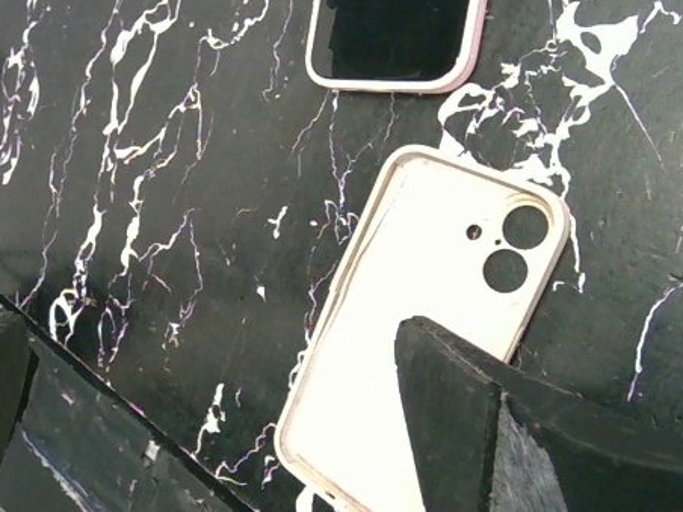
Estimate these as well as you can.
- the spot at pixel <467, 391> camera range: 10.8 centimeters.
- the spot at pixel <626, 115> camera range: 24.1 centimeters.
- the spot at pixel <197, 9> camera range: 34.4 centimeters.
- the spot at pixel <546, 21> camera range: 25.6 centimeters.
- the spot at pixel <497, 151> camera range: 26.2 centimeters.
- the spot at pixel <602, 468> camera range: 7.1 centimeters.
